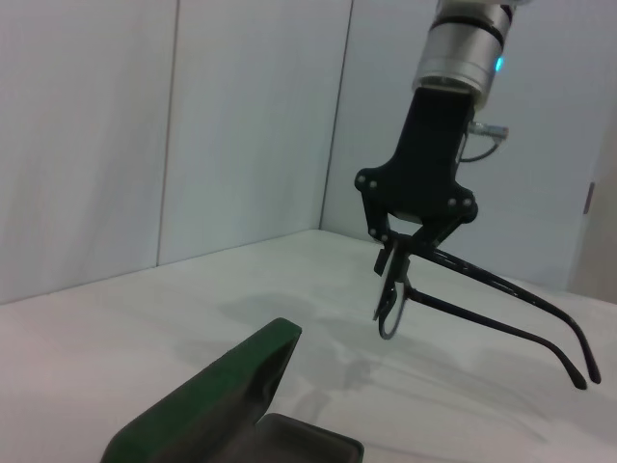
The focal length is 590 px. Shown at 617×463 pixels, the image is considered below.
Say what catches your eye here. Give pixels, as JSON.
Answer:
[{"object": "glasses", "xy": [488, 277]}]

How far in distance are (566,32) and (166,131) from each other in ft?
1.725

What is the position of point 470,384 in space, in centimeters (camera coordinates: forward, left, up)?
(48.4, -13.8, -12.3)

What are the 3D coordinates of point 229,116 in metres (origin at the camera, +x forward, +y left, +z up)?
(0.699, 0.086, 0.140)

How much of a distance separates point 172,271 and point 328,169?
15.41 inches

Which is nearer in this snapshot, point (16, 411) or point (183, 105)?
point (16, 411)

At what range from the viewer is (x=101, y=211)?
0.563 m

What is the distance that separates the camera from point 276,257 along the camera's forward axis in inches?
30.50

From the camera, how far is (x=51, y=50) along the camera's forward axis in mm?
476

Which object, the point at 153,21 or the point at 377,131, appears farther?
the point at 377,131

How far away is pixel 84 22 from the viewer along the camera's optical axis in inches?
19.54

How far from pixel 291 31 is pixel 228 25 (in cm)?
13.7

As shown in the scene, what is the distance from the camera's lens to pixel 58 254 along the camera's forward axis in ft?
1.748

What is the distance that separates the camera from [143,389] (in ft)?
1.326

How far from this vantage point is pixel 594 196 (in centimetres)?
79.2

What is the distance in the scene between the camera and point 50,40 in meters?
0.473

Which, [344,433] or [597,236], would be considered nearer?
[344,433]

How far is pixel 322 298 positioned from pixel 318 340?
0.116 m
